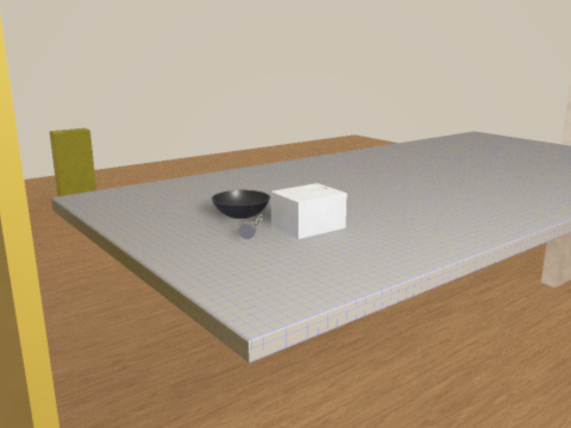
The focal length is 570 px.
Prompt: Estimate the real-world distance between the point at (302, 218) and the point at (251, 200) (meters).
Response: 0.19 m.

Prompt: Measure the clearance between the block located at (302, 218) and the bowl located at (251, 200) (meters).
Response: 0.03 m.

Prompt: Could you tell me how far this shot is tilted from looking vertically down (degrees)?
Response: 73 deg.

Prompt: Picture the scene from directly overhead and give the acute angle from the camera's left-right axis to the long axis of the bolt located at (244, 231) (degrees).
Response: 76 deg.

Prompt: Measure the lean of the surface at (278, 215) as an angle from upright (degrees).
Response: 0 deg.

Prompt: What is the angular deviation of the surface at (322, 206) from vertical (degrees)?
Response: 0 deg.

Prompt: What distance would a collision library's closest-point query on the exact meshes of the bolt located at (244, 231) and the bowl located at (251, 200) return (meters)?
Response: 0.02 m.

